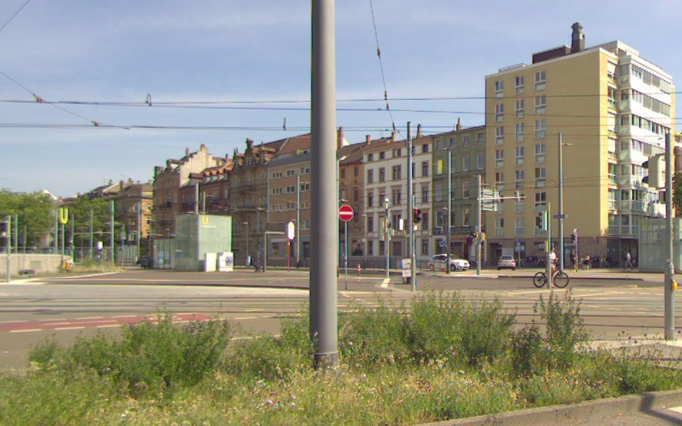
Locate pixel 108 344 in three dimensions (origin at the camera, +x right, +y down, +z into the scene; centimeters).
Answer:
(-234, 130, 667)

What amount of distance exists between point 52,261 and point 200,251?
375 inches

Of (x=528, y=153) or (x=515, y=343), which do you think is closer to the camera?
(x=515, y=343)

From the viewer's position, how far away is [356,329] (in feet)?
25.4

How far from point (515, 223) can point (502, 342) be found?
65.3m

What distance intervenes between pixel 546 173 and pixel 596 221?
8.21m

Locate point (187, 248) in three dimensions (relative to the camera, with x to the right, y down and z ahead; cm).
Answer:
(-1147, 270, 4904)

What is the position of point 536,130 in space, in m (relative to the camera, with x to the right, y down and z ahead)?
(22.75, -9.32, 68.69)

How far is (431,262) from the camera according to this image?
5298cm

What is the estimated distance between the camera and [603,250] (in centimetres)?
6256

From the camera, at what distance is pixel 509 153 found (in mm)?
71092

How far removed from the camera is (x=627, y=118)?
211 feet

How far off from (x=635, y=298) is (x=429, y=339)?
1213 cm

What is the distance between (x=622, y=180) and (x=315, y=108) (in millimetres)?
65903

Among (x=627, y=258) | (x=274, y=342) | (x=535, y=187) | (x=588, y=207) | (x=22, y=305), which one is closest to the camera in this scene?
(x=274, y=342)

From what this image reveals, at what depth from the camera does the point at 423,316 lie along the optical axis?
732 cm

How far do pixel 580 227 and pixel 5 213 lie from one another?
168 ft

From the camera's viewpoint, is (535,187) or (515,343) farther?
(535,187)

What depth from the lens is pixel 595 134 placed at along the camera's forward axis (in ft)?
204

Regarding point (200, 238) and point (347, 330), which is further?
point (200, 238)

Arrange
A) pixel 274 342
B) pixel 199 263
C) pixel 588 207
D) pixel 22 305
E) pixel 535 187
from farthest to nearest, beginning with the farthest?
1. pixel 535 187
2. pixel 588 207
3. pixel 199 263
4. pixel 22 305
5. pixel 274 342

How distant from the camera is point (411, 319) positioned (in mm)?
7286

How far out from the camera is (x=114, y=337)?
6.72 meters
